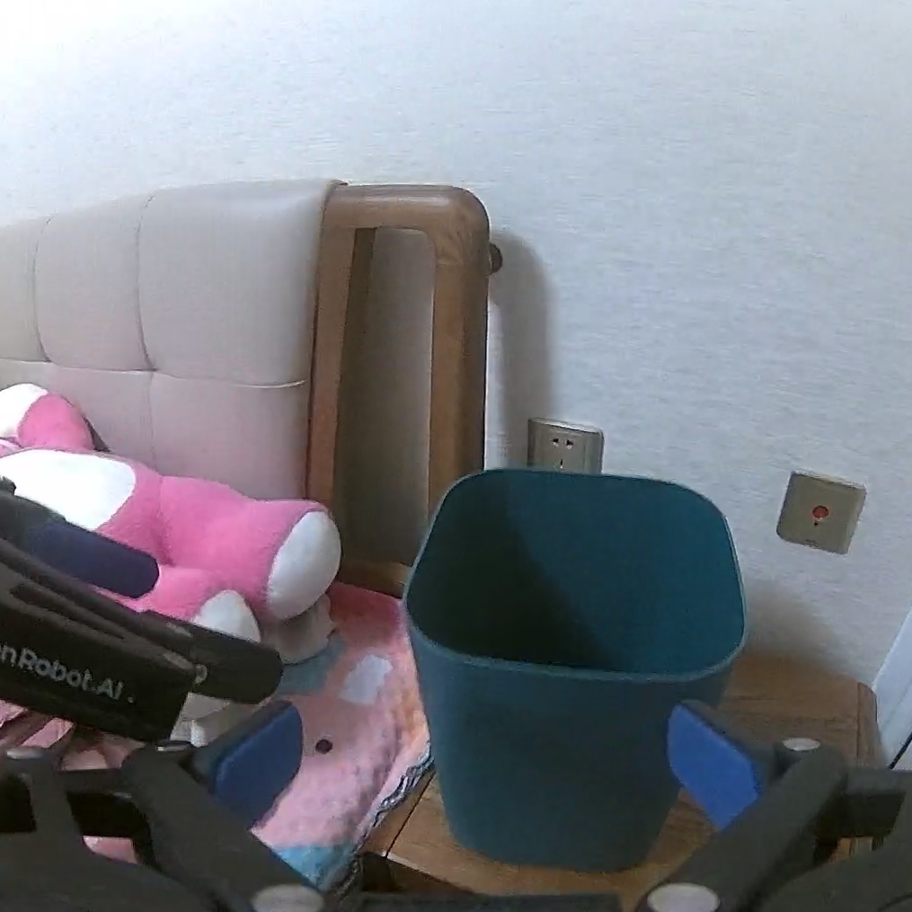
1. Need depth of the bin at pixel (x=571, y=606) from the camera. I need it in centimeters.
58.8 cm
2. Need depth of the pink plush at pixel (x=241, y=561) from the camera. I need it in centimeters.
61.6 cm
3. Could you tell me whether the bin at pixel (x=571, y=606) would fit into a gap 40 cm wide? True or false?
True
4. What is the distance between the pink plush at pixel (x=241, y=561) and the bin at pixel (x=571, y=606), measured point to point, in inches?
12.3 in
